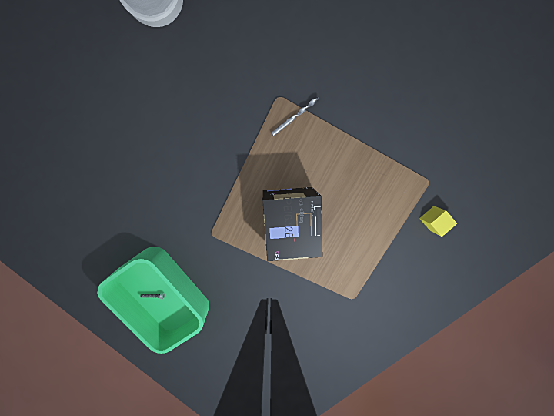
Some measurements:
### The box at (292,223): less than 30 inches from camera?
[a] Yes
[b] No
a

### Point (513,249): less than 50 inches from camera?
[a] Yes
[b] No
a

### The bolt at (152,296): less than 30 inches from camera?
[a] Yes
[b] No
a

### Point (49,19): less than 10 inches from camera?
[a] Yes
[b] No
b

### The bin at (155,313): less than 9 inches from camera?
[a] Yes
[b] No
b

